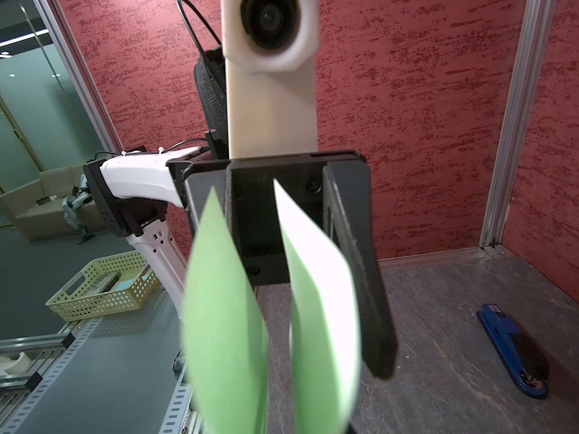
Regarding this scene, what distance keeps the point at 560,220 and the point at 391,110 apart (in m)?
0.430

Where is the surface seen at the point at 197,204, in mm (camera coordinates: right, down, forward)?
(-36, -5, 92)

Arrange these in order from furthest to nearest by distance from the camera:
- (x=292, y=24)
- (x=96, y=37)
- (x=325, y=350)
(x=96, y=37) → (x=292, y=24) → (x=325, y=350)

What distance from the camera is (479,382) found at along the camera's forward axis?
447mm

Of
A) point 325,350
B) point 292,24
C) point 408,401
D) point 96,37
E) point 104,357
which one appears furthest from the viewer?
point 104,357

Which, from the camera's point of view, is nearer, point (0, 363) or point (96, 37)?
point (96, 37)

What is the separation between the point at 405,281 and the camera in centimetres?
66.0

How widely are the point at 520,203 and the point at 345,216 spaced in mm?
811

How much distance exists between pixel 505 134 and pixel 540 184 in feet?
0.439

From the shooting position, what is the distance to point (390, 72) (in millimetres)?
578

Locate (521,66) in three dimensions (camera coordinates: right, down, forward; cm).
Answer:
(51.1, -31.2, 55.9)

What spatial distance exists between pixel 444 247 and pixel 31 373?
119.4 centimetres

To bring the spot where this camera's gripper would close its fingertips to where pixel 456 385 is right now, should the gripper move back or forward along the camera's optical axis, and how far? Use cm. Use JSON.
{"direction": "forward", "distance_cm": 35.0}

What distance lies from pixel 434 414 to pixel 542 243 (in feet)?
1.581

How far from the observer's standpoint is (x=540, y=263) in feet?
2.067

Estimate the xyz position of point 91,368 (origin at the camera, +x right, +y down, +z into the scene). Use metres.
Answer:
(-0.493, 0.350, 0.583)

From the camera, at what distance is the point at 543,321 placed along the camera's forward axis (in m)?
0.517

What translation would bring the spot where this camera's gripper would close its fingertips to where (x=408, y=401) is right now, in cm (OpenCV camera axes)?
(20.8, 24.8, 34.1)

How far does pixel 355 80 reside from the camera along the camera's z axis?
0.585 m

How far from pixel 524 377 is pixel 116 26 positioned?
103.1 cm

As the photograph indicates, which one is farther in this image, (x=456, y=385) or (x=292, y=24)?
(x=456, y=385)

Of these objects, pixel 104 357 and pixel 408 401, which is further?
pixel 104 357

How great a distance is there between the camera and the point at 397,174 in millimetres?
686

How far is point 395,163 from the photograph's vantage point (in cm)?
67.3

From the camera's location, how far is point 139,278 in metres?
0.721

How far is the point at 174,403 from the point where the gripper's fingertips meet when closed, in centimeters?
54.5

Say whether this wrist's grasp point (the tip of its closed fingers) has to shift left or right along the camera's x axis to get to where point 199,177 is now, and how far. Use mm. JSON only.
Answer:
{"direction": "left", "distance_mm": 36}
